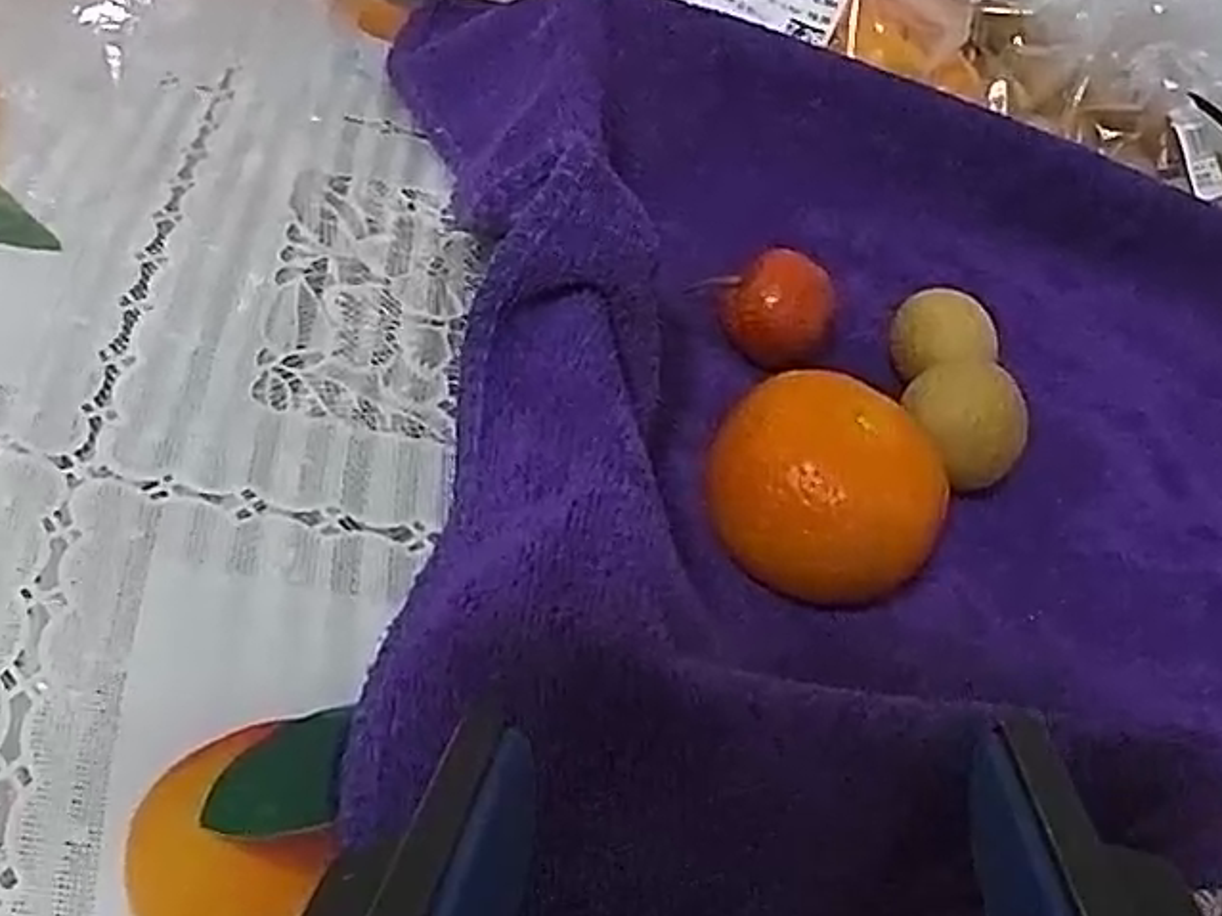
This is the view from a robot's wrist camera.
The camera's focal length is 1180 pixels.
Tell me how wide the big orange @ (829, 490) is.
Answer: 4.0 centimetres
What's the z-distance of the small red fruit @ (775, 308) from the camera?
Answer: 23.3 centimetres
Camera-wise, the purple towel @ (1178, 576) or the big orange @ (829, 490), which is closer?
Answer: the big orange
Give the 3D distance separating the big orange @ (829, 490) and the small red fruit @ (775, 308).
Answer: 6.0 centimetres
